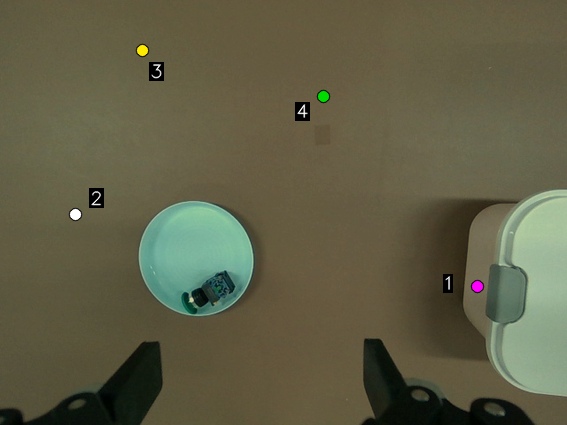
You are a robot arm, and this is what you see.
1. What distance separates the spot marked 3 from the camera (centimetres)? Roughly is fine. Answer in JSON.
{"value_cm": 54}
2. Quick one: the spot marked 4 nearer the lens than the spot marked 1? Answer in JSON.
{"value": false}
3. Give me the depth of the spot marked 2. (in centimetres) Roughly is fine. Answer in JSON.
{"value_cm": 57}
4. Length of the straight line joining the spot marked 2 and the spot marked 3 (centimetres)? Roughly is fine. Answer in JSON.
{"value_cm": 29}
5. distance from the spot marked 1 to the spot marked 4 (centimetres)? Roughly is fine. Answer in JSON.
{"value_cm": 35}
